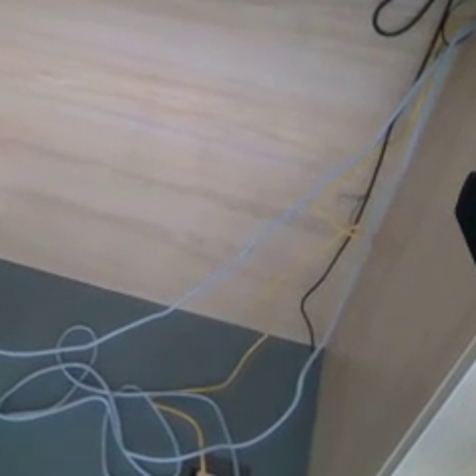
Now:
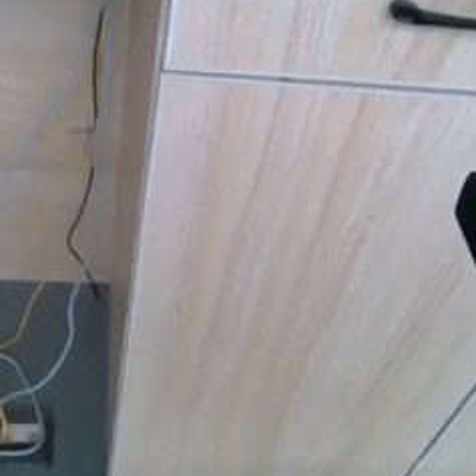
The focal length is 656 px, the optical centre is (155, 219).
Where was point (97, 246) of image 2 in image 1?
[329, 313]
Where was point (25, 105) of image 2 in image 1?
[300, 159]
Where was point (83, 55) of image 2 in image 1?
[379, 122]
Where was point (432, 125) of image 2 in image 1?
out of view
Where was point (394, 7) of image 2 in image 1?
out of view
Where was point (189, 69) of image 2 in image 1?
out of view
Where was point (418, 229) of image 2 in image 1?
out of view
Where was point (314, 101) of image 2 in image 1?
out of view
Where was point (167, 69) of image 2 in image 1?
out of view
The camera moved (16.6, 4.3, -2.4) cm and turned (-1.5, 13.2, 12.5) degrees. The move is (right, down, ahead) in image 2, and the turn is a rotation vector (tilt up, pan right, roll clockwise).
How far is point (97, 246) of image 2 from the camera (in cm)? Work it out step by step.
In image 1: (329, 313)
Lens distortion: small
Corrected for the turn = (329, 313) rotated by (1.5, -13.2, -12.5) degrees = (188, 270)
Disparity in x = 188 - 97 = 91 px
Pixels from centre = 188 - 155 = 33 px
Depth = (focal length × move right - pixels from centre × move ahead) / disparity = (656 × 16.6 - 33 × (-2.4)) / 91 = (10889.6 - (-79.2)) / 91 = 10968.8 / 91 = 120.5 cm
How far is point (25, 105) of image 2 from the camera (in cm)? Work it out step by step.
In image 1: (300, 159)
Lens distortion: small
Corrected for the turn = (300, 159) rotated by (1.5, -13.2, -12.5) degrees = (130, 130)
Disparity in x = 130 - 25 = 105 px
Pixels from centre = 130 - 155 = -25 px
Depth = (focal length × move right - pixels from centre × move ahead) / disparity = (656 × 16.6 - (-25) × (-2.4)) / 105 = (10889.6 - 60) / 105 = 10829.6 / 105 = 103.1 cm
